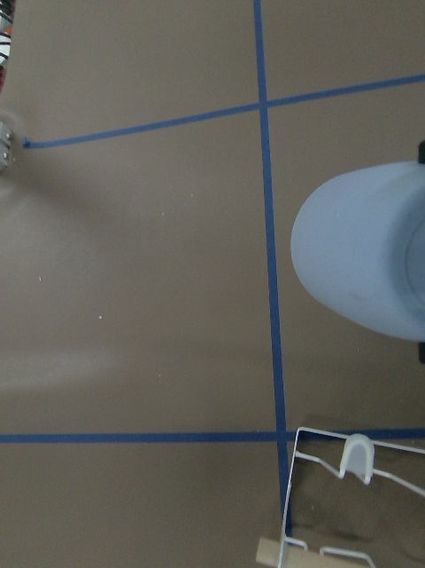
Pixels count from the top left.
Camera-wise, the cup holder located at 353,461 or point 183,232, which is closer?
The cup holder located at 353,461 is the nearer one.
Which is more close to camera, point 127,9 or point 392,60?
Point 392,60.
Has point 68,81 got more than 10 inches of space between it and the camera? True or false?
true
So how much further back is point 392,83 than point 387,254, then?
Looks like 14.6 inches.
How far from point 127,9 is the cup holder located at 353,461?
The distance is about 26.8 inches.
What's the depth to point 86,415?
I'd say 19.0 inches.
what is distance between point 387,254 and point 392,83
Roughly 18.4 inches.
